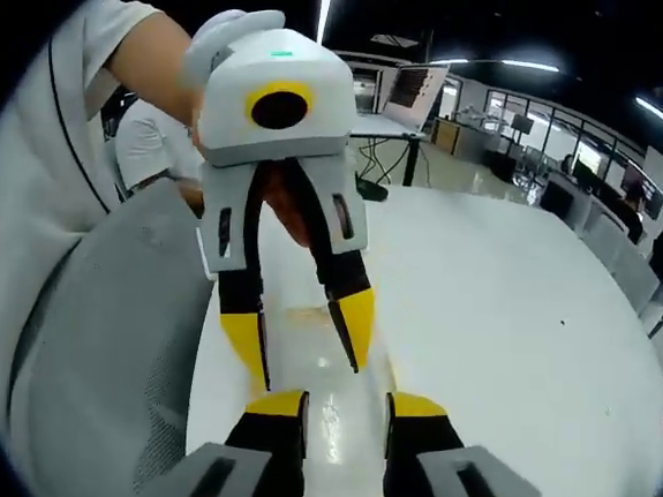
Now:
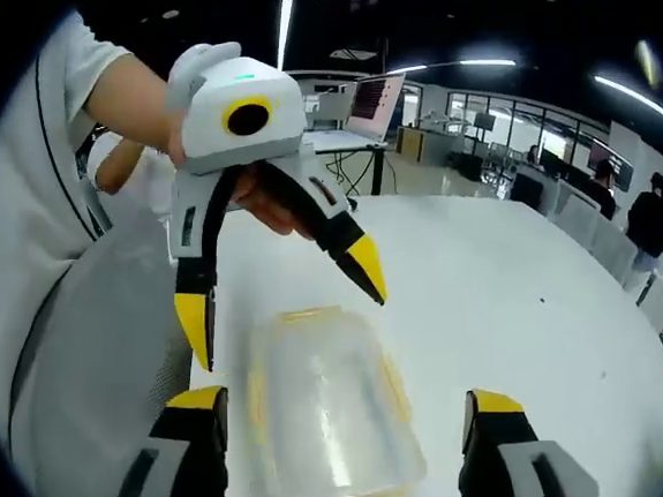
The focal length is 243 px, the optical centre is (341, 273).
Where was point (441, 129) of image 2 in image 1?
[477, 125]
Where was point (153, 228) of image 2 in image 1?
[170, 202]
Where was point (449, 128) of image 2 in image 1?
[485, 125]
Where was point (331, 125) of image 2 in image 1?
[367, 108]
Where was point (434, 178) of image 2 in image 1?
[466, 173]
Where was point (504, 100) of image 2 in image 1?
[543, 106]
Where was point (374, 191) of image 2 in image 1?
[405, 182]
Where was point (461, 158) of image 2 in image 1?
[495, 157]
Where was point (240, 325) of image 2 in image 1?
hidden
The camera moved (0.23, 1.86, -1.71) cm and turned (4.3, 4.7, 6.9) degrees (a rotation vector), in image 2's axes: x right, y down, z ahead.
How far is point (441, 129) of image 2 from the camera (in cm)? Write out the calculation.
Same point in image 1: (477, 125)
Lens distortion: too large to triangulate
Depth ~ 427.6 cm
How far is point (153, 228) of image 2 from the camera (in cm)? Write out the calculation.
Same point in image 1: (170, 202)
Lens distortion: too large to triangulate
Depth ~ 28.3 cm
